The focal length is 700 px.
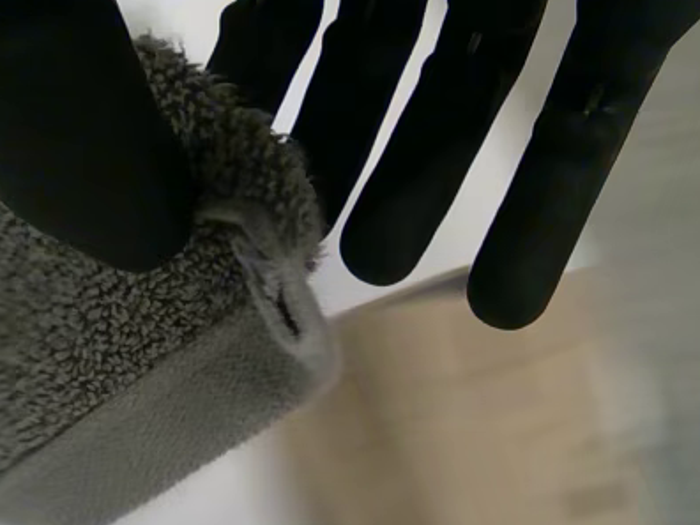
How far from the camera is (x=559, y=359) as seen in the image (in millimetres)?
349

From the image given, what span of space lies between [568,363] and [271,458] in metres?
0.16

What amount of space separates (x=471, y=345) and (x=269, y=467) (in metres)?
0.10

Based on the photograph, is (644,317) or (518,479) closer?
(518,479)

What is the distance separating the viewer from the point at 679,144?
0.59 meters

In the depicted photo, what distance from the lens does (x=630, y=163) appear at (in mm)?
617

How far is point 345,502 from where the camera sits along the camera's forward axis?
28.5cm

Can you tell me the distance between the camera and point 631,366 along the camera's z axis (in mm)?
662

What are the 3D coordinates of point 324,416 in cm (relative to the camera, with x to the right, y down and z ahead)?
(-1.2, 6.8, 30.5)

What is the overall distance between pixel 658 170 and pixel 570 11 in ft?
0.50

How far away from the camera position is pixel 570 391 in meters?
0.35

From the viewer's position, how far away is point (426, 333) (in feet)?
0.97

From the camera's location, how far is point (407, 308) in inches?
11.74

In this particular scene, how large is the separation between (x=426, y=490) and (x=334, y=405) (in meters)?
0.05

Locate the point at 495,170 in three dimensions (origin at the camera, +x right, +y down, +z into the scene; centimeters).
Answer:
(11.4, -7.2, 56.8)

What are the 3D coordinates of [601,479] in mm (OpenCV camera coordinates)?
(125, 108, 350)

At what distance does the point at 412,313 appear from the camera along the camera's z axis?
0.30 m

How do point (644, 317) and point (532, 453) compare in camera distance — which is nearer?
point (532, 453)

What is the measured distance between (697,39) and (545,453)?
0.39 meters

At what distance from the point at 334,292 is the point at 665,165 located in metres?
0.37
